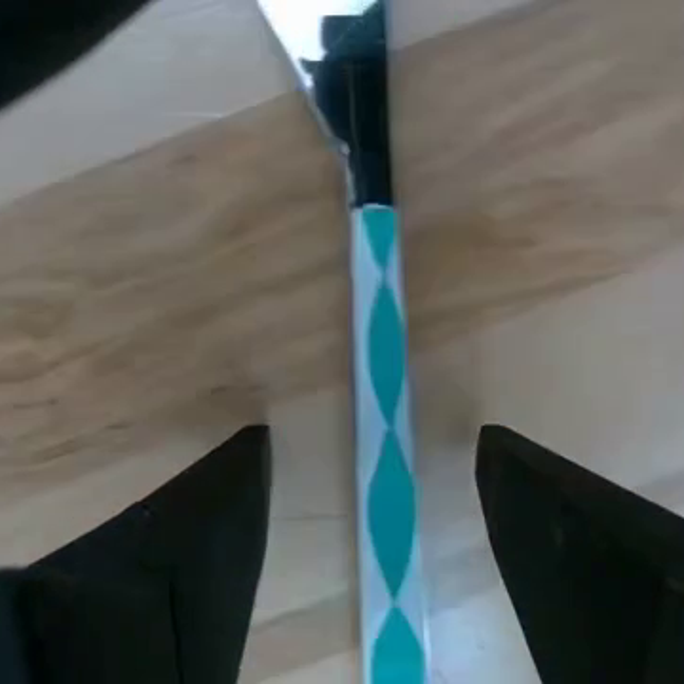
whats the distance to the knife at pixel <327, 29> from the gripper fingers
Approximately 2.7 in.
